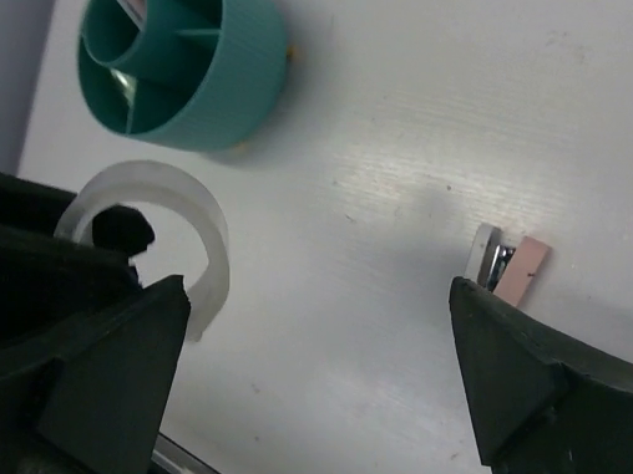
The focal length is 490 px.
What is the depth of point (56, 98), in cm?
54.3
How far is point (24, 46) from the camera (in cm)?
58.7
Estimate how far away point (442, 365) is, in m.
0.329
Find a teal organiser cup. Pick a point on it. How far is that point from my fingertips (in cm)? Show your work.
Where the fingertips would meet: at (318, 290), depth ~ 14.9 cm
Teal organiser cup: at (192, 35), depth ~ 32.6 cm
Forward = object depth - fingertip depth = 32.6 - 14.9 = 17.7 cm
Right of the fingertips ~ -9.1 cm
Down from the fingertips ~ -14.8 cm
Straight-line distance = sqrt(forward**2 + right**2 + down**2) = sqrt(17.7**2 + (-9.1)**2 + (-14.8)**2) = 24.8 cm
